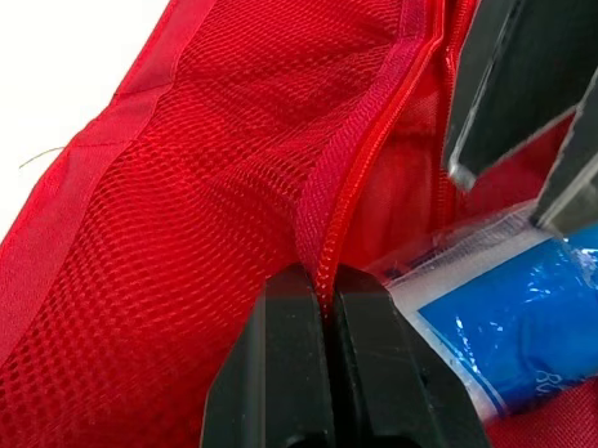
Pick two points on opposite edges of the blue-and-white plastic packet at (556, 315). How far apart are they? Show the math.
Actual size ≈ 3.5 cm
Endpoints: (510, 213), (585, 378)
Size in pixels = √((585 - 510)² + (378 - 213)²) = 181 px
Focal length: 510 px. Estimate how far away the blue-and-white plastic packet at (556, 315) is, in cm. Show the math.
Distance = focal length × actual size / size in pixels = 510 × 3.5 / 181 = 9.9 cm
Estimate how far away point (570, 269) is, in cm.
9.4
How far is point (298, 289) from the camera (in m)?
0.076
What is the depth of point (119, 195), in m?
0.129
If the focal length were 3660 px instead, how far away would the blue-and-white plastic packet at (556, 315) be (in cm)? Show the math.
Distance = focal length × actual size / size in pixels = 3660 × 3.5 / 181 = 70.8 cm
